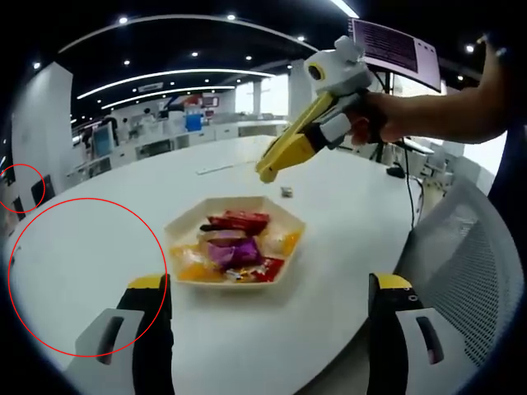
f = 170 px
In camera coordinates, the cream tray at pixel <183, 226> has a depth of twenty-seven centimetres.
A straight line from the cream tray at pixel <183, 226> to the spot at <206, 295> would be thirteen centimetres long.
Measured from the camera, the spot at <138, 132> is three hundred sixty-nine centimetres away.
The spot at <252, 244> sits twenty-three centimetres from the camera.
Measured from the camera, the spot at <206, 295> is eighteen centimetres away.
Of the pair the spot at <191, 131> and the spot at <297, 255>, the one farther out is the spot at <191, 131>.
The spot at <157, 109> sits four hundred seventy centimetres from the camera.
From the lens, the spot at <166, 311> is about seven centimetres away.
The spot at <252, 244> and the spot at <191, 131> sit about two hundred fifty-three centimetres from each other.
